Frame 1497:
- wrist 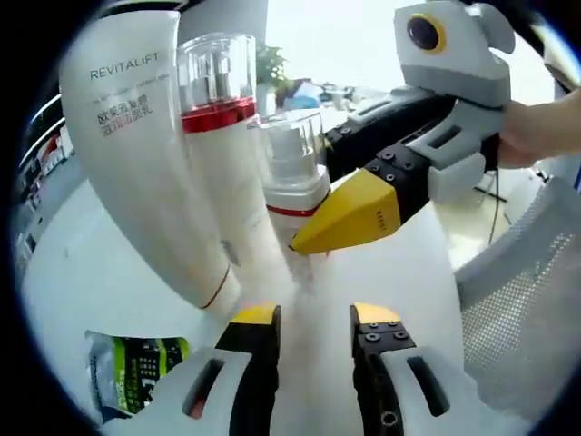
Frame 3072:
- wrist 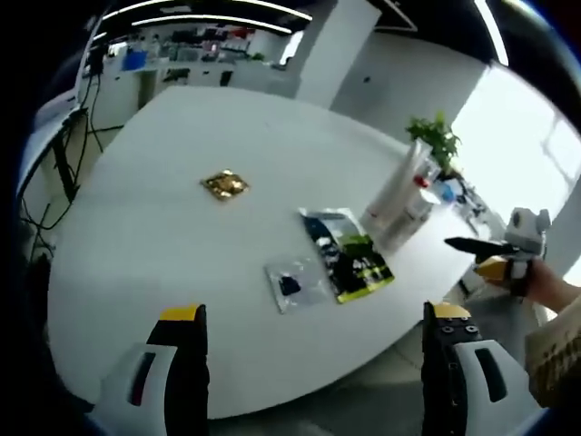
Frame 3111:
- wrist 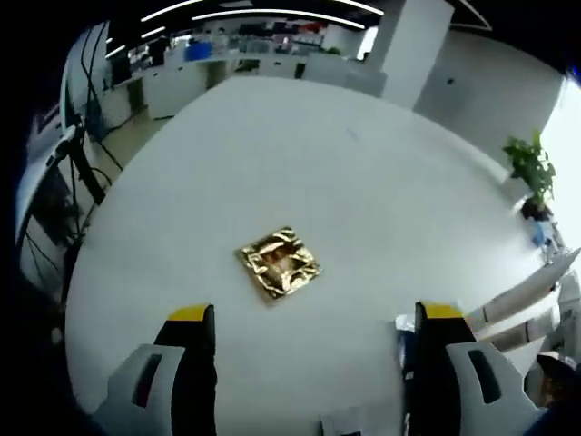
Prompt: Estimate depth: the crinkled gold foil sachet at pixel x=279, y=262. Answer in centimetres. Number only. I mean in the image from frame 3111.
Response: 17.7

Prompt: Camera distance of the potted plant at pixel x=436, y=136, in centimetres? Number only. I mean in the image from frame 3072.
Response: 79.7

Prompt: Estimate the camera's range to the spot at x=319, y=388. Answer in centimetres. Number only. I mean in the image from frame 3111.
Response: 11.2

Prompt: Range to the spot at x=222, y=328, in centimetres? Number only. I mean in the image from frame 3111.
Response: 13.0

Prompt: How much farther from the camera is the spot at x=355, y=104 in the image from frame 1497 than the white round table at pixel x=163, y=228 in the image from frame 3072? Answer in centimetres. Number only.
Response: 84.2

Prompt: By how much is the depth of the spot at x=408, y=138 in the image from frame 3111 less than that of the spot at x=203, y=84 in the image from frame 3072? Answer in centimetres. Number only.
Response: 95.5

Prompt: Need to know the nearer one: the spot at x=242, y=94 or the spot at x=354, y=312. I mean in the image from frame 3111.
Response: spot at x=354, y=312

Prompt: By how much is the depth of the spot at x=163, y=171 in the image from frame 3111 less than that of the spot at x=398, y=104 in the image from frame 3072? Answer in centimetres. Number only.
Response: 195.0

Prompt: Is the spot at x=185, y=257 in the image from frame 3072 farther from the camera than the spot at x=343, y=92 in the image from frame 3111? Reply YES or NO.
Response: NO.

